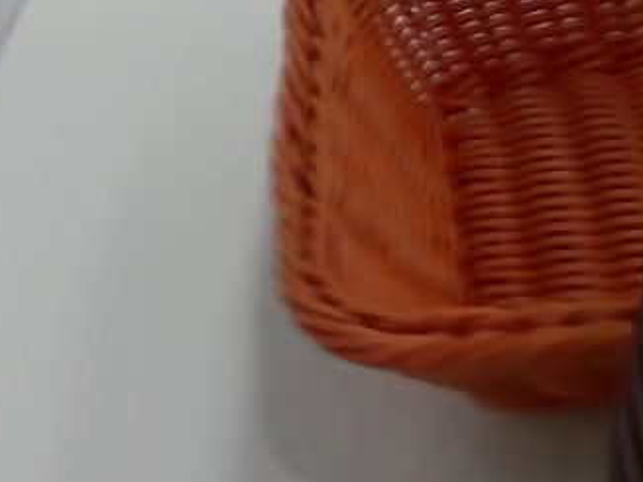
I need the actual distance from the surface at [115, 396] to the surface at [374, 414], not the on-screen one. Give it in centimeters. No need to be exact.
10
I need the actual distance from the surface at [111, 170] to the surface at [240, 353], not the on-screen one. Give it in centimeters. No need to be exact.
12
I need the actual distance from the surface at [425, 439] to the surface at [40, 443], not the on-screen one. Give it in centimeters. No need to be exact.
14
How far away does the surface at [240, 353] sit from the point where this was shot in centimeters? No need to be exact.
43
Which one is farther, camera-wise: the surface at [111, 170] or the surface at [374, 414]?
surface at [111, 170]
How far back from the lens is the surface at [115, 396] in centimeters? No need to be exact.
43
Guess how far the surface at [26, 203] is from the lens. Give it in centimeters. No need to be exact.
51
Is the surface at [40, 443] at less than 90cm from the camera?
Yes.
